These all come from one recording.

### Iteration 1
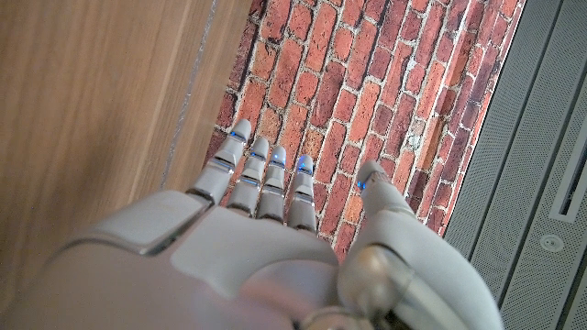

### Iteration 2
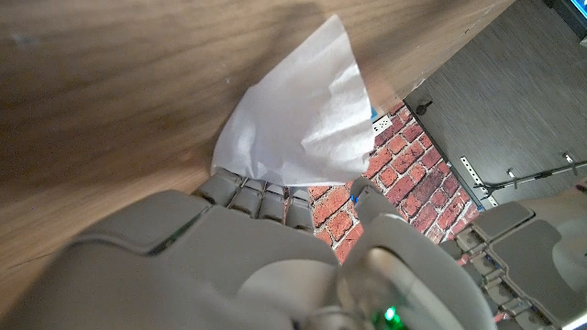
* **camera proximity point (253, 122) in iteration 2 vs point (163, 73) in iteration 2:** point (163, 73) in iteration 2
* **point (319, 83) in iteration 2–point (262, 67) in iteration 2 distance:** 0.027 m
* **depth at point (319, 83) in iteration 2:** 0.093 m
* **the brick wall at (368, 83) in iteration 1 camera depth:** 0.636 m
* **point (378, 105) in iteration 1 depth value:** 0.651 m
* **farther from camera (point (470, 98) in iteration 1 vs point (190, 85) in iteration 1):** point (470, 98) in iteration 1
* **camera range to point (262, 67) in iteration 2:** 0.091 m
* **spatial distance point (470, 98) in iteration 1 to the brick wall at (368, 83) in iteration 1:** 0.398 m
